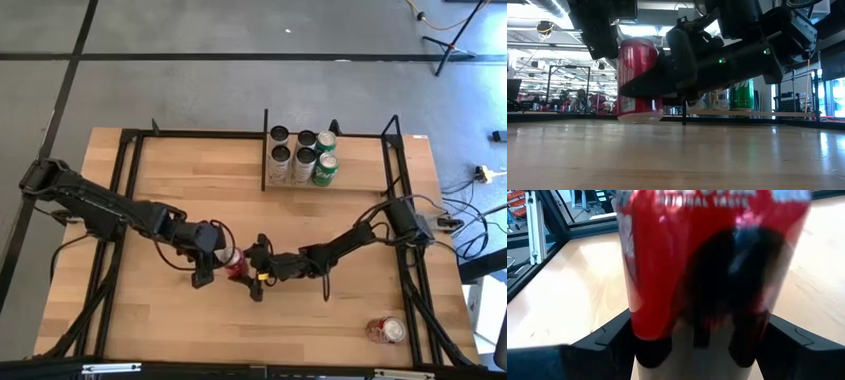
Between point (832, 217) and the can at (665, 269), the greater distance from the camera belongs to point (832, 217).
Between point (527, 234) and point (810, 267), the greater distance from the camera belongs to point (527, 234).
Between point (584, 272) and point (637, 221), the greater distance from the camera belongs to point (584, 272).
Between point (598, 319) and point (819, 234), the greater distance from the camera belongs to point (819, 234).
